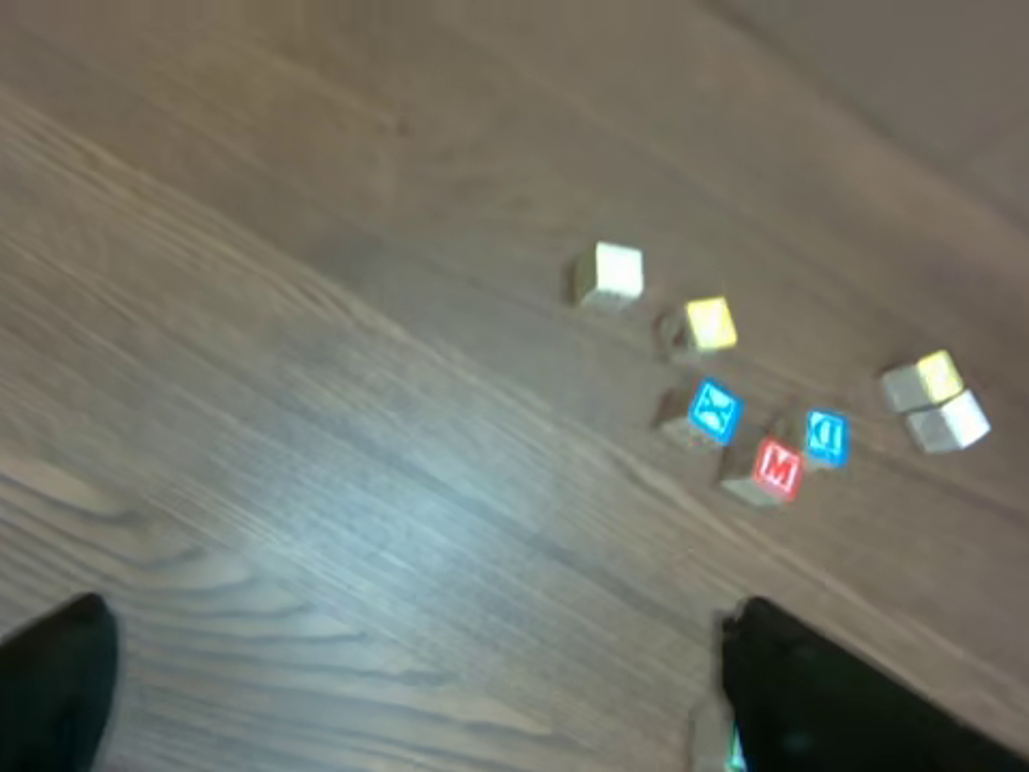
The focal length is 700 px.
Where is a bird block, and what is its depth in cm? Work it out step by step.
Pixel: (612, 266)
Endpoints: (575, 276), (642, 276)
Size in pixels = 642 − 575 = 67 px
Actual size ≈ 3.9 cm
Distance = focal length × actual size / size in pixels = 700 × 3.9 / 67 = 40.7 cm
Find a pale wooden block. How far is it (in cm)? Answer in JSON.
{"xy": [920, 384], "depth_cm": 47.1}
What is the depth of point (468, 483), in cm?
39.6
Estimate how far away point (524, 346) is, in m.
0.426
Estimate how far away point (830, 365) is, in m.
0.488
